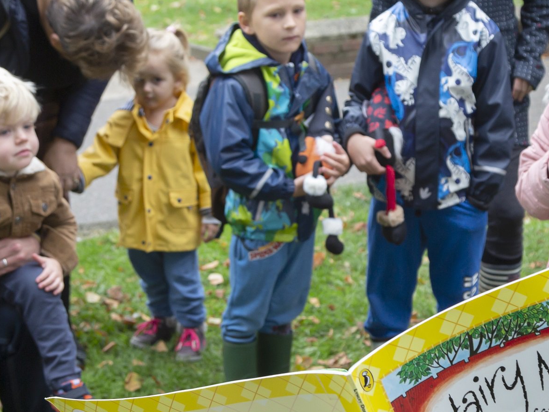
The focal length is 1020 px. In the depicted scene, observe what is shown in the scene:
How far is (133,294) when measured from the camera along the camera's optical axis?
5.25 m

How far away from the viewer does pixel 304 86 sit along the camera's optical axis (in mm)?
3804

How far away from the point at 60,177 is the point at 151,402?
250 centimetres

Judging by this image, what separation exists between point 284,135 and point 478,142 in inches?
28.9

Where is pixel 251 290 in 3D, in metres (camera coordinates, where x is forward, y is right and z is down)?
(3.83, -0.08, 0.32)

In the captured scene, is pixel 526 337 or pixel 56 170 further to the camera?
pixel 56 170

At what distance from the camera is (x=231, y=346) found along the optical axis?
3904 mm

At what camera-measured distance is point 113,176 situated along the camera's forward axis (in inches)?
284

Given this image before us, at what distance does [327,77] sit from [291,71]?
23 centimetres

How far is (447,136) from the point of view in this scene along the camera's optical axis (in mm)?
3765

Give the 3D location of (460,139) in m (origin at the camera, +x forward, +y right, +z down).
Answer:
(3.77, 0.69, -0.25)

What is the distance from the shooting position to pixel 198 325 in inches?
182

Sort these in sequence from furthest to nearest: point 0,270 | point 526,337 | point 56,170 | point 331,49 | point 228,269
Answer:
point 331,49 > point 228,269 > point 56,170 > point 0,270 > point 526,337

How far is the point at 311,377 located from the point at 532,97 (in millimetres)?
8025

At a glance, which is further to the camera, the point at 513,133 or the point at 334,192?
the point at 334,192

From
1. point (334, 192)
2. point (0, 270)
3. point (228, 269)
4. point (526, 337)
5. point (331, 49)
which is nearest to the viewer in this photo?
point (526, 337)

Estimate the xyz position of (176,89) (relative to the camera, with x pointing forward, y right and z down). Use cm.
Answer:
(469, -44, -52)

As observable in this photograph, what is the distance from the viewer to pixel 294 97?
3.79m

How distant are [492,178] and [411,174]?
303mm

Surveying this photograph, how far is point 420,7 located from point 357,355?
5.37 feet

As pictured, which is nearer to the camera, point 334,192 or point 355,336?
point 355,336

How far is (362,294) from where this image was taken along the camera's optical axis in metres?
5.23

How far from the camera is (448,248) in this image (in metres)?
4.02
